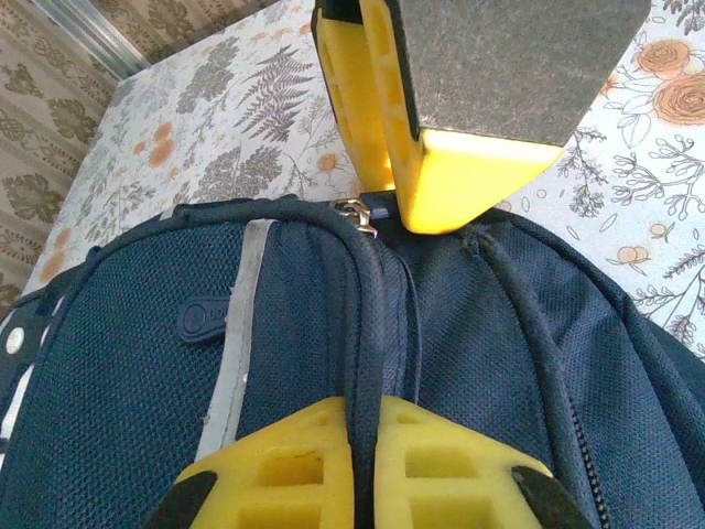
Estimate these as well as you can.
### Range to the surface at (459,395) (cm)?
Somewhere near 9.5 cm.

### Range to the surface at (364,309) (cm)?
Somewhere near 8.6 cm.

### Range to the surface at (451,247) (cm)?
Somewhere near 12.0 cm.

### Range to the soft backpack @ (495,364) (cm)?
Somewhere near 9.7 cm.

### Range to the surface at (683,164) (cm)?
Somewhere near 23.1 cm.

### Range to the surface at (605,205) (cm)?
Somewhere near 24.0 cm.

